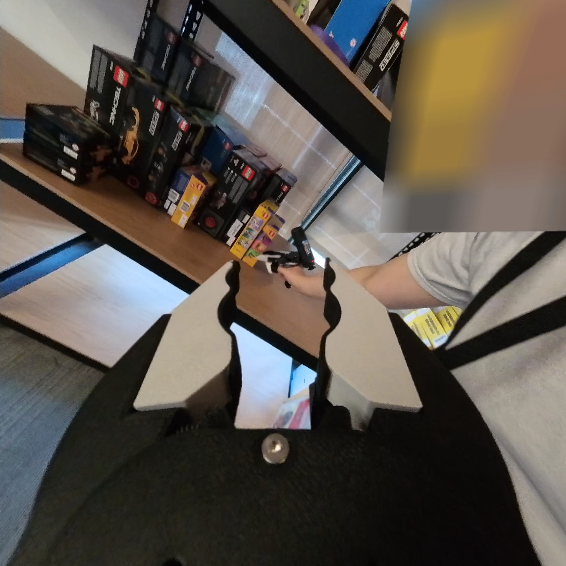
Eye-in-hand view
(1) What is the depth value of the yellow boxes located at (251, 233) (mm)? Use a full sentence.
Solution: The estimated depth of the yellow boxes located at (251, 233) from the camera is 749 mm.
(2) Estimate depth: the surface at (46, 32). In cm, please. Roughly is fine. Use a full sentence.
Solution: The distance between the lens and the surface at (46, 32) is 86 cm.
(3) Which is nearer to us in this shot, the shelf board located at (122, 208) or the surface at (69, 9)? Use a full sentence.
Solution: From the camera's viewpoint, the closer of the shelf board located at (122, 208) and the surface at (69, 9) is the shelf board located at (122, 208).
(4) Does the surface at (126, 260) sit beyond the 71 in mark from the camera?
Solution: no
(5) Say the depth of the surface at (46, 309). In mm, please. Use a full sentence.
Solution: The surface at (46, 309) lies at roughly 869 mm from the camera.
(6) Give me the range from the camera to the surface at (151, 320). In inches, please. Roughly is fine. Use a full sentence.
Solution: The z-distance from the camera to the surface at (151, 320) is 43 in.
